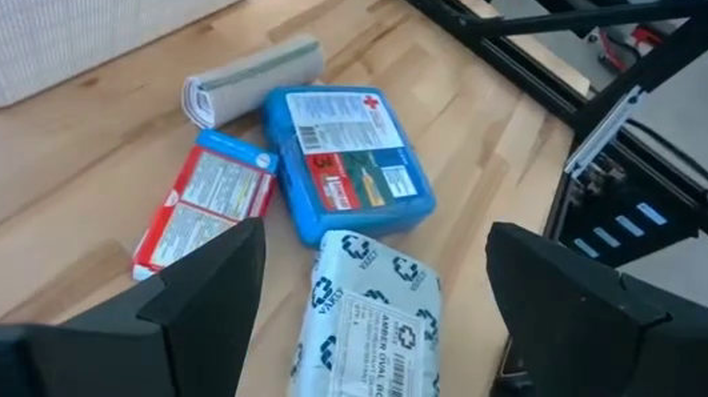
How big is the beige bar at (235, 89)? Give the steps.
Real size ≈ 15.9 cm
Opposite edges: (184, 109), (323, 57)
Apparent size = √((323 − 184)² + (109 − 57)²) = 148 px
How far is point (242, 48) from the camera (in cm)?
50.0
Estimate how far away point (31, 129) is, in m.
0.353
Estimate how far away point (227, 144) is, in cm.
39.0
